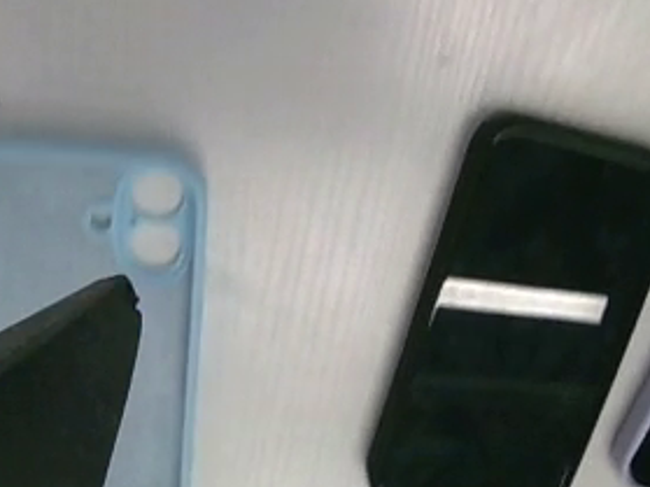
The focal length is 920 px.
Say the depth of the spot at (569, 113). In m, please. 0.29
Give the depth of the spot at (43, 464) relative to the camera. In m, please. 0.12
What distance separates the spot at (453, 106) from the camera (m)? 0.29
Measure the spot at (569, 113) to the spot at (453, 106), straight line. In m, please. 0.04
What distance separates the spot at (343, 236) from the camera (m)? 0.30
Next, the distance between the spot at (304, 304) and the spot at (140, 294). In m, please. 0.05
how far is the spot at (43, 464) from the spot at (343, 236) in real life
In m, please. 0.19
